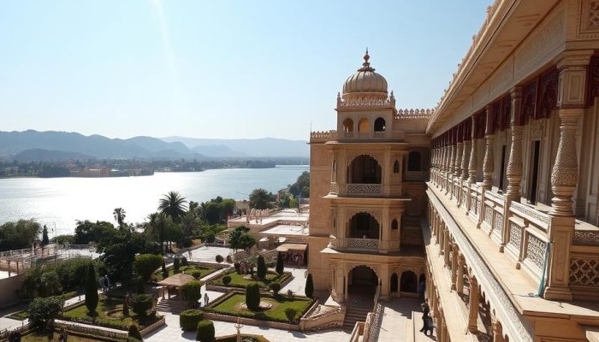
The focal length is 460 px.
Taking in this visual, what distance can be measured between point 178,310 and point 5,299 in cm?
1182

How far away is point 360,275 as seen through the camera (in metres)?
28.0

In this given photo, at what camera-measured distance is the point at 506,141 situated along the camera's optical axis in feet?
40.0

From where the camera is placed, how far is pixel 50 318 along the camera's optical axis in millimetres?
21564

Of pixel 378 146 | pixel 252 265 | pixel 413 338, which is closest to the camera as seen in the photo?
pixel 413 338

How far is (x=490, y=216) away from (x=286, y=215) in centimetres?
4947

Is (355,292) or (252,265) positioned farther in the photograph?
(252,265)

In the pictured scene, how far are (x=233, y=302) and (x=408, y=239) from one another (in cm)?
1051

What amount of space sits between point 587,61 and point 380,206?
19.5m

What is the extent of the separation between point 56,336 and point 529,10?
23.0 metres

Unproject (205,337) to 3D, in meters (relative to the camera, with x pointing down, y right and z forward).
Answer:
(7.41, -4.17, 19.91)

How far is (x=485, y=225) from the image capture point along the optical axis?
870 cm

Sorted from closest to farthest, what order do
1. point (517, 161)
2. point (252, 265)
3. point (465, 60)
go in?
point (517, 161) < point (465, 60) < point (252, 265)

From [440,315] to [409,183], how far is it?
43.5ft

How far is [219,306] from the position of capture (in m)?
25.5

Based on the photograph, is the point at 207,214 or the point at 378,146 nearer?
the point at 378,146

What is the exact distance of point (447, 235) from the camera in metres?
14.9

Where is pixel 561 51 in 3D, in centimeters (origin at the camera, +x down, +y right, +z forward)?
(-123, 270, 524)

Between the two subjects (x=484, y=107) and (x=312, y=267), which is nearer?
(x=484, y=107)

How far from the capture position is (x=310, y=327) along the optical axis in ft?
73.3

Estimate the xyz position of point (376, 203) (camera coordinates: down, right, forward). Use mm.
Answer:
(1697, 3871, 24431)

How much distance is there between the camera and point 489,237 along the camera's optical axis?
8238 millimetres

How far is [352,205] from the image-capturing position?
25098 mm
